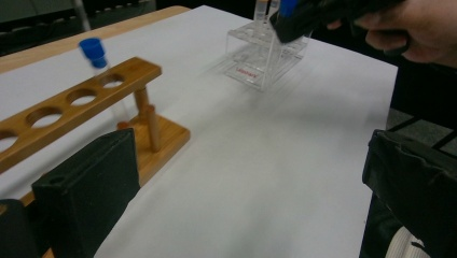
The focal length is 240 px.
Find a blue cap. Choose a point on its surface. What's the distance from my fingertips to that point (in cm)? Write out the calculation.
Where the fingertips would meet: at (248, 144), depth ~ 11.4 cm
Blue cap: at (91, 45), depth ~ 17.4 cm
Ahead = object depth - fingertip depth = 17.4 - 11.4 = 6.0 cm
Right of the fingertips ~ -11.3 cm
Down from the fingertips ~ -7.0 cm
Straight-line distance = sqrt(ahead**2 + right**2 + down**2) = sqrt(6.0**2 + (-11.3)**2 + (-7.0)**2) = 14.6 cm
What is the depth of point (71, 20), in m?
1.883
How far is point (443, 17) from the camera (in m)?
0.206
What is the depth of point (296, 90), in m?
0.379
